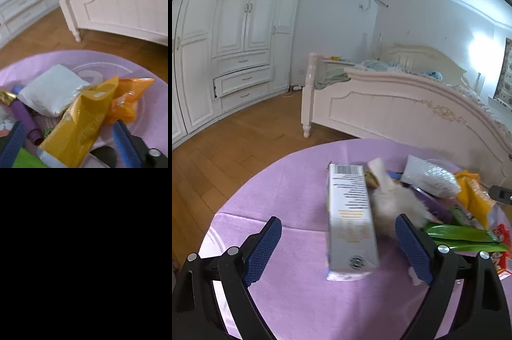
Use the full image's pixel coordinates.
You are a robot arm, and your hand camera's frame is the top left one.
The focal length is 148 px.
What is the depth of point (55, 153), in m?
0.131
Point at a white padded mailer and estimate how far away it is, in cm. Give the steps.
Location: (52, 90)
Edges: (33, 109), (72, 71)
Apparent size = sqrt((72 - 33)^2 + (109 - 71)^2) = 54 px
True size ≈ 9.7 cm
Depth = focal length * true size / apparent size = 148 * 9.7 / 54 = 26.6 cm
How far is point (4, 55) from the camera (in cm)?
176.7
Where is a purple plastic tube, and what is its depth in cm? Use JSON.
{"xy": [23, 116], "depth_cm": 21.9}
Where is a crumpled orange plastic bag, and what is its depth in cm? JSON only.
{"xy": [130, 100], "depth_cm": 16.9}
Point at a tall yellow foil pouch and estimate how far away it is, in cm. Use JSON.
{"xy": [85, 119], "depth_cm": 15.9}
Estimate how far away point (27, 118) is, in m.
0.216
